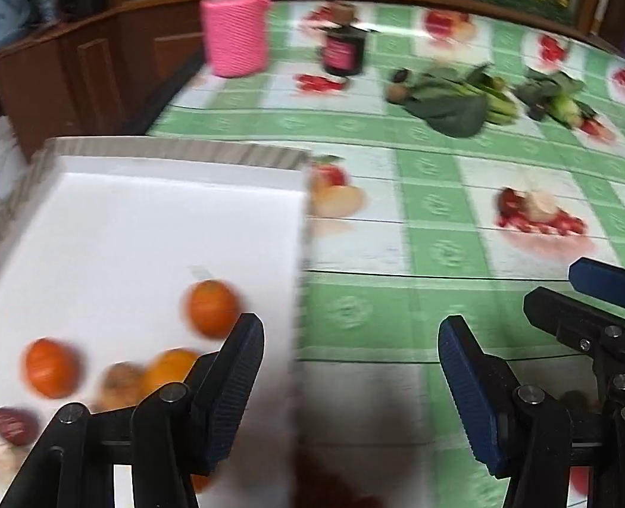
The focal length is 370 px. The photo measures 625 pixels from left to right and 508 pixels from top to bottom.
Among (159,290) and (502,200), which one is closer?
(159,290)

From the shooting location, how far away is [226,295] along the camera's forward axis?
0.602 ft

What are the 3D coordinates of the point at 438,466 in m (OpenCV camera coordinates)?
(0.059, 0.106, 0.151)

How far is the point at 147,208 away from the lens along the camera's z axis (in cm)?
25.1

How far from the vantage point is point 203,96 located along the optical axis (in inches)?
15.26

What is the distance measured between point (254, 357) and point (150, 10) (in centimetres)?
136.4

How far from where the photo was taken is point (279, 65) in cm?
44.5

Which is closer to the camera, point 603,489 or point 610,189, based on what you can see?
point 603,489

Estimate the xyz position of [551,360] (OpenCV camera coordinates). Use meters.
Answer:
(0.144, 0.068, 0.184)

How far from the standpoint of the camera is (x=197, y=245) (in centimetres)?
23.5

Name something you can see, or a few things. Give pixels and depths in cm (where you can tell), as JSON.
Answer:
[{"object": "small dark red fruit", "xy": [15, 424]}, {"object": "pink knitted sleeve", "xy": [236, 19], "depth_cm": 35.9}, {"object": "pink label", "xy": [344, 52], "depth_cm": 39.9}, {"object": "brownish fruit", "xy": [119, 383], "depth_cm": 14.8}]

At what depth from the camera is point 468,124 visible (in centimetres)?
33.6

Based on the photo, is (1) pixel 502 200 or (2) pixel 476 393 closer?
(2) pixel 476 393

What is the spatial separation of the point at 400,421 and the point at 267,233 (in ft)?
0.475

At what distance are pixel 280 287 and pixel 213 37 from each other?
1.116ft

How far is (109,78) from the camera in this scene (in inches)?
45.21

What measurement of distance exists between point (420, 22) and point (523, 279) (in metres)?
0.463

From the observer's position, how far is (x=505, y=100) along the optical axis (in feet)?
1.153
